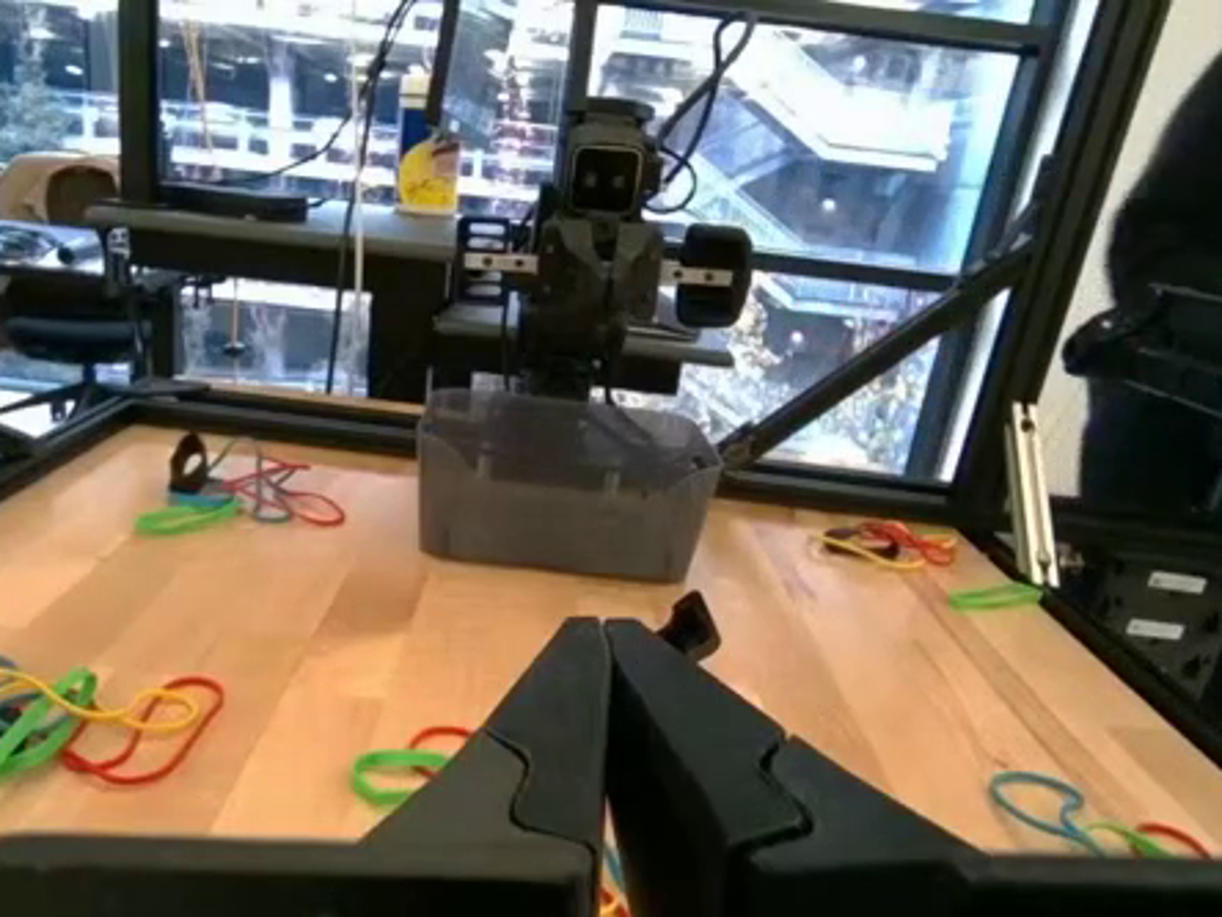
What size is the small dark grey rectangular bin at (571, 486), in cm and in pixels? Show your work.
Actual span ≈ 18.1 cm
Edges: (420, 469), (707, 501)
Apparent span = √((707 − 420)² + (501 − 469)²) = 289 px
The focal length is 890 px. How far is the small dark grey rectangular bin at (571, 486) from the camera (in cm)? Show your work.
Depth = focal length × actual span ÷ apparent span = 890 × 18.1 ÷ 289 = 55.7 cm
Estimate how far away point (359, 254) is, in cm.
101.9
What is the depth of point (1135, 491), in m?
0.827
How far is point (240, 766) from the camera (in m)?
0.363
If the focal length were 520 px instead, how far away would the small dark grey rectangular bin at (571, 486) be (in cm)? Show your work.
Depth = focal length × actual span ÷ apparent span = 520 × 18.1 ÷ 289 = 32.6 cm
